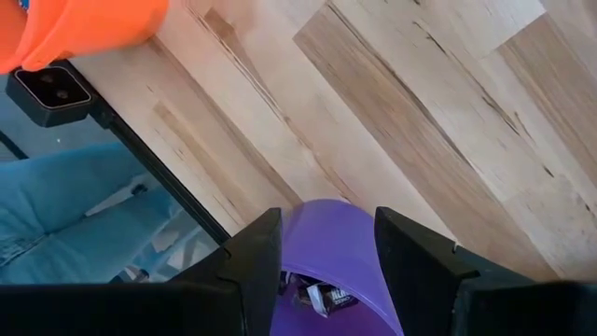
What's the spacing between the jaw tips and the orange basket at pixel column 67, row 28? (Unit: centimetres) Number only. -> 18.1
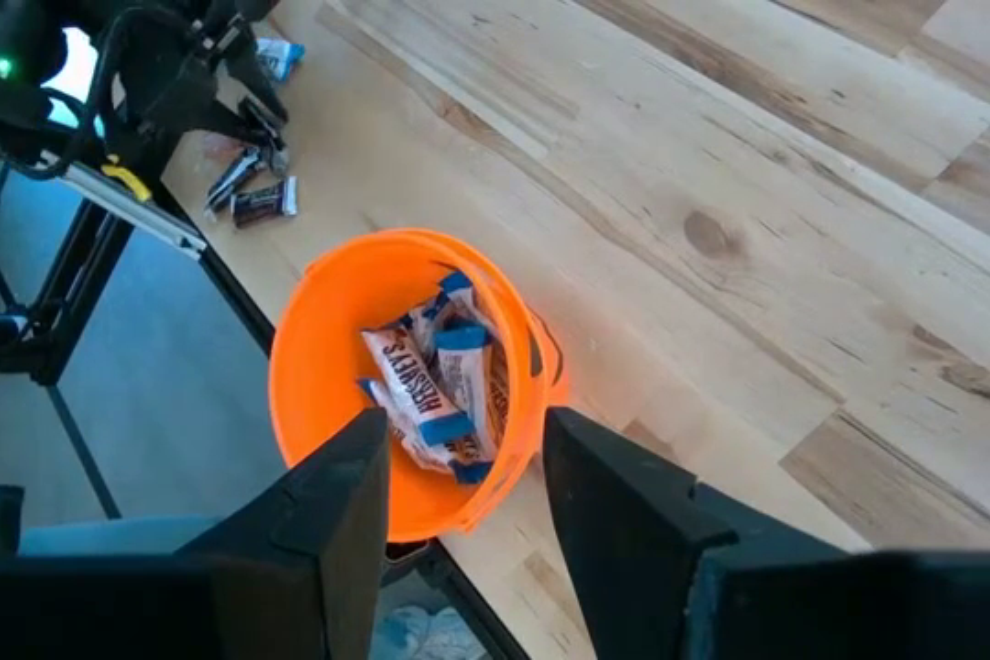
What's the spacing between the jaw tips and the orange basket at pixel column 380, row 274? (Unit: centimetres) Number only. -> 23.1
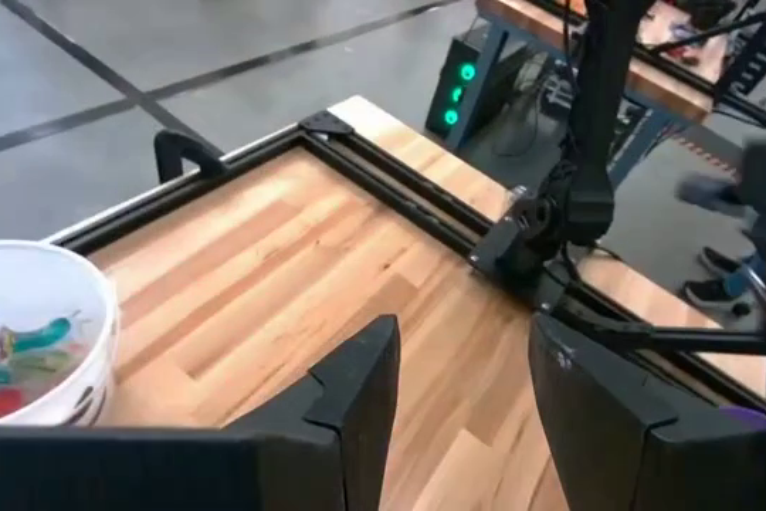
What's the spacing between the jaw tips and the white basket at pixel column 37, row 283? (Unit: centimetres) Number only. -> 38.2
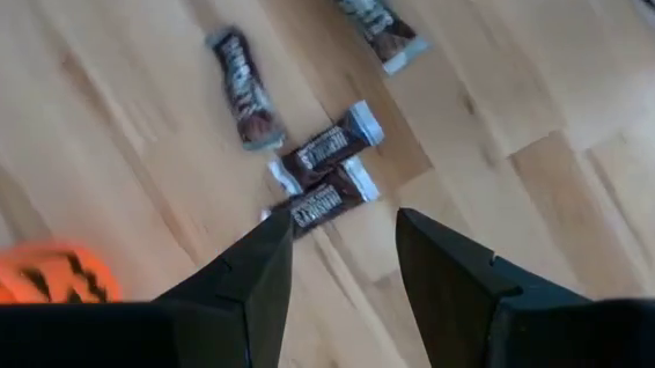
What's the spacing between the jaw tips and the dark brown chocolate bar at pixel column 257, row 120? (Unit: centimetres) Number only. -> 15.6
